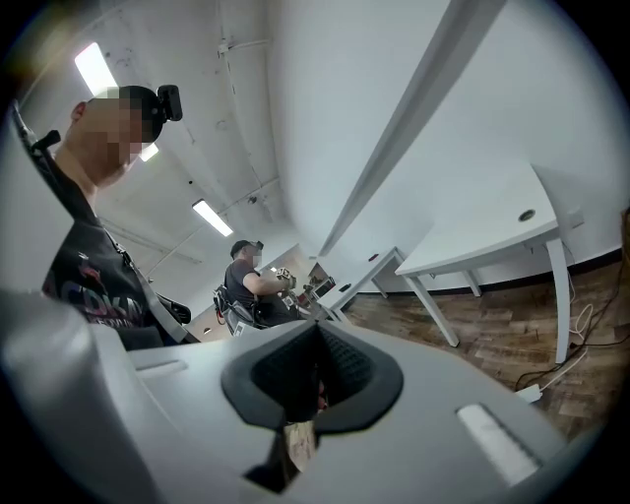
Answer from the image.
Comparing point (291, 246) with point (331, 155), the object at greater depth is point (291, 246).
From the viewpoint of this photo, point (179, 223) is 2.19 m away.
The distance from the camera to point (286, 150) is 1.87 m.
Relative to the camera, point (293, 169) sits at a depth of 2.08 m.
